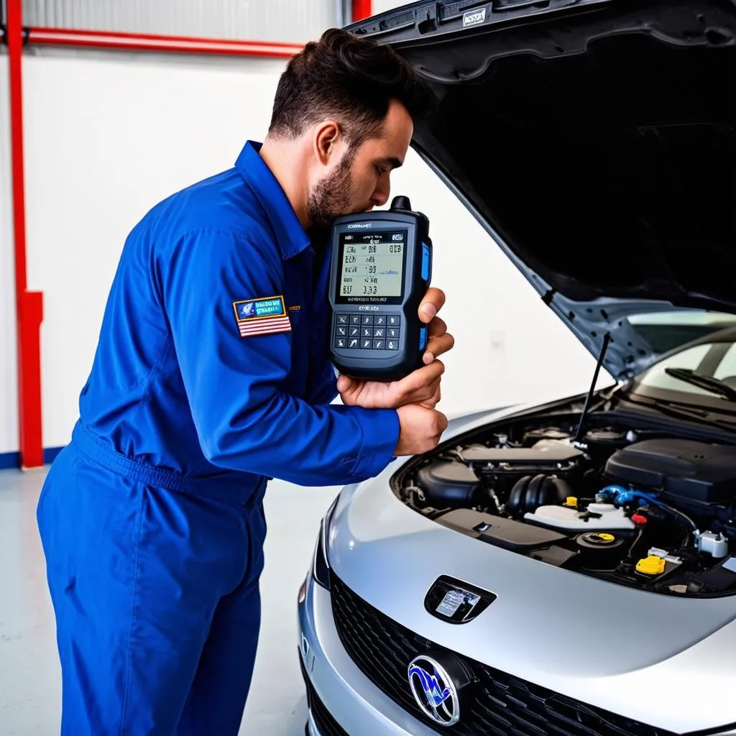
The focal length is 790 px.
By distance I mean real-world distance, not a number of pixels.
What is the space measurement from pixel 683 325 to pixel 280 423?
157 centimetres

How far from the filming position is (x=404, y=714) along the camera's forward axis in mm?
1295

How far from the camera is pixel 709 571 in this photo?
4.40 ft

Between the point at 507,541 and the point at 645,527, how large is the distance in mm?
329

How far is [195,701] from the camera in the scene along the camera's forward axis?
1.51 m

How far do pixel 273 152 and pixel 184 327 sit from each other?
1.13 feet

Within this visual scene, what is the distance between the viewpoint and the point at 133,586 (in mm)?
1252

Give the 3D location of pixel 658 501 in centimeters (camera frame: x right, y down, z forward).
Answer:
(64, 29, 173)

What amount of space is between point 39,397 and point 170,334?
3391 millimetres

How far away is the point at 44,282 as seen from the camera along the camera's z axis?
14.1ft

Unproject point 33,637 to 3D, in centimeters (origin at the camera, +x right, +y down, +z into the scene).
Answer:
(-105, 85, 246)

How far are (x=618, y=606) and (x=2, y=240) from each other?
154 inches

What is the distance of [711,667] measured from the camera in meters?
1.07

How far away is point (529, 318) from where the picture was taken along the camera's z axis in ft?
18.3

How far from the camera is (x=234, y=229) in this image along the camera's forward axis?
1.10 m

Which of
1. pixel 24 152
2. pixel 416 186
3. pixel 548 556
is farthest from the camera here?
pixel 416 186

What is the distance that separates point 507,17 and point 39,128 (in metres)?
3.57

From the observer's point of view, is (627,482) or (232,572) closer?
(232,572)

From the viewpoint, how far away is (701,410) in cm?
211

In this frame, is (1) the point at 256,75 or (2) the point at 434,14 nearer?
(2) the point at 434,14

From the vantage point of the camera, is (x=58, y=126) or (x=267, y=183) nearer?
(x=267, y=183)

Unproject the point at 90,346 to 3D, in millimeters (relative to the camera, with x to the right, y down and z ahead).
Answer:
(-1569, -124, 4453)

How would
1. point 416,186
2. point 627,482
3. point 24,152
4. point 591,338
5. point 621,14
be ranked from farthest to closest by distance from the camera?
point 416,186, point 24,152, point 591,338, point 627,482, point 621,14
